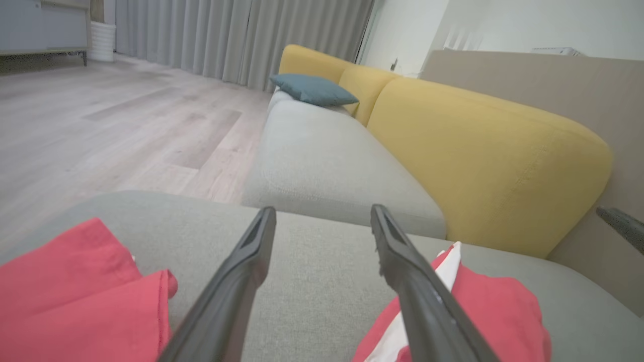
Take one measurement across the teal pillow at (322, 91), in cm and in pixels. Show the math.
Actual size ≈ 64.6 cm
Edges: (270, 78), (358, 101)
Apparent size = √((358 - 270)² + (101 - 78)²) = 91 px
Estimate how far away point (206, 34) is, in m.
3.033
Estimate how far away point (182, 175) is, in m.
1.090
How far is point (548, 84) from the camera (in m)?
0.849
